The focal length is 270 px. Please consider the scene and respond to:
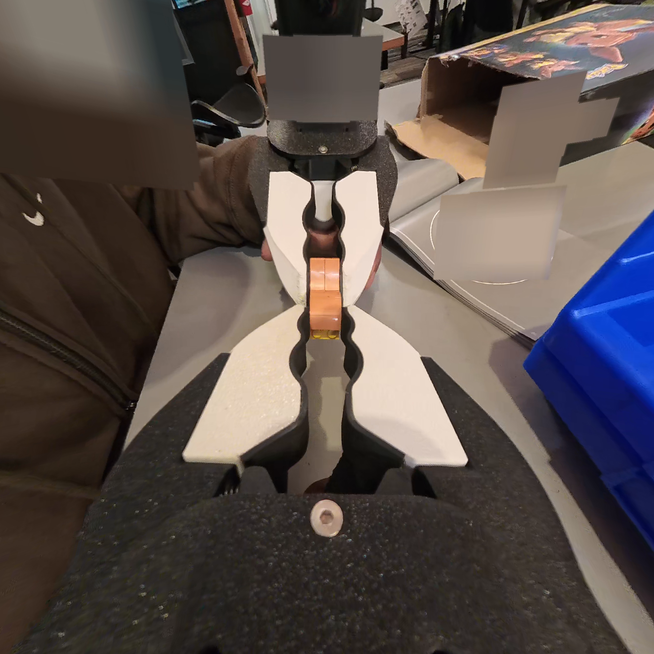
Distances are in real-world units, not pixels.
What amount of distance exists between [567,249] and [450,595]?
30.2cm

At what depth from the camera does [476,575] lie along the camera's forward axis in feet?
0.143

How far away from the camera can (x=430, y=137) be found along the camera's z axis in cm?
42.3

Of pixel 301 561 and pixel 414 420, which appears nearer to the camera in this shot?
pixel 301 561

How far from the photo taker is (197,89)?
190.5 cm

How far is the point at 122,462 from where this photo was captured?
6.2 centimetres

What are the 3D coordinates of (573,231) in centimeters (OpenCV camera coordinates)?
(23.2, -9.0, 25.9)

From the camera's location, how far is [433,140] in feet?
1.361

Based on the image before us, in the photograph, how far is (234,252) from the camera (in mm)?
342

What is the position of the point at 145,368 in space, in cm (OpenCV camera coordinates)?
(-17.2, 3.9, 26.1)

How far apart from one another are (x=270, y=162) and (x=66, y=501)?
0.241 m

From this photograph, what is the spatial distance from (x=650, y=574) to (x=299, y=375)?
0.186 meters

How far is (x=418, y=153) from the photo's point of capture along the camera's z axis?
386 mm

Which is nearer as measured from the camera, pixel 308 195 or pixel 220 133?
pixel 308 195

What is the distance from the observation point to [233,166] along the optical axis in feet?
0.922

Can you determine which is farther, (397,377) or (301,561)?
(397,377)

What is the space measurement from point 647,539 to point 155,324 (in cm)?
36.3
